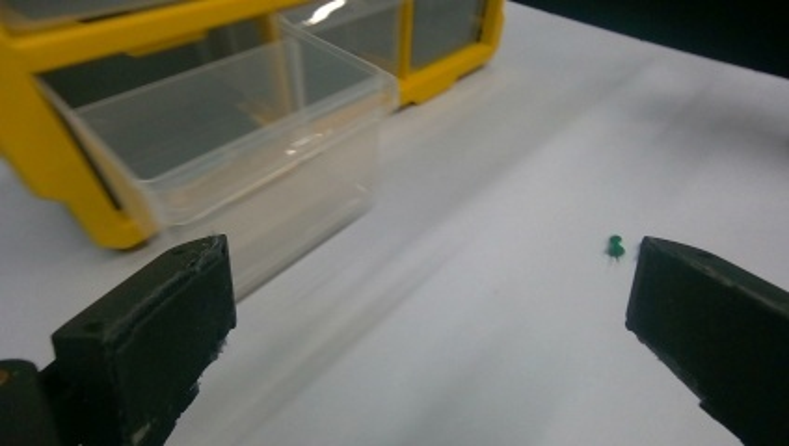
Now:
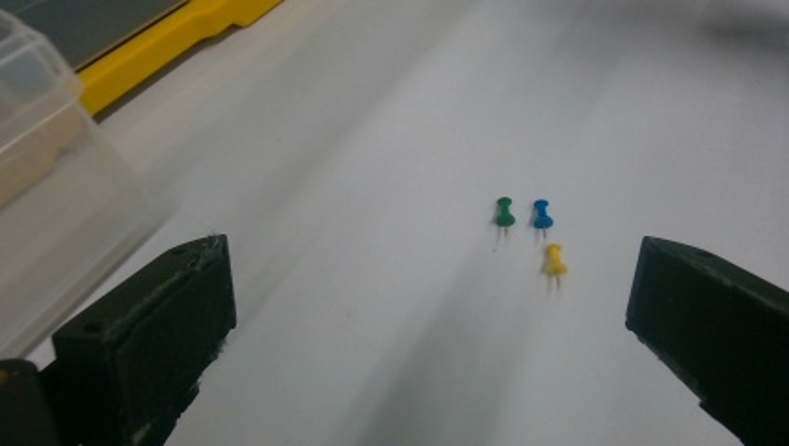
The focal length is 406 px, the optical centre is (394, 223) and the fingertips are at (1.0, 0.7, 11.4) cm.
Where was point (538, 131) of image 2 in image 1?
[642, 195]
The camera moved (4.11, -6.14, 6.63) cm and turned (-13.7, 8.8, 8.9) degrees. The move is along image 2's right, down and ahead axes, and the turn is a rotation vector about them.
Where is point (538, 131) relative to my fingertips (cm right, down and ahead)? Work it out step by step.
In image 1: (642, 195)
Lens distortion: small
With the camera's turn undone = (642, 195) rotated by (13.7, -8.8, -8.9) degrees = (560, 67)
Parallax in y = 67 − 131 = -64 px
Pixels from centre = 67 − 223 = -156 px
Depth = (focal length × move down − pixels from centre × move ahead) ÷ parallax = (406 × (-6.14) − (-156) × 6.63) ÷ (-64) = (-2492.84 − (-1034.28)) ÷ (-64) = -1458.56 ÷ (-64) = 22.8 cm
Right of the camera = (x − centre x) × depth ÷ focal length = (538 − 394) × 22.8 ÷ 406 = 8.1 cm
Down from the camera = (y − centre y) × depth ÷ focal length = (131 − 223) × 22.8 ÷ 406 = -5.2 cm
From the fingertips = (right, down, depth) − fingertips = (8.1, -5.2, 22.8) − (1.0, 0.7, 11.4) = (7.1, -5.9, 11.4) cm
Between the fingers? no
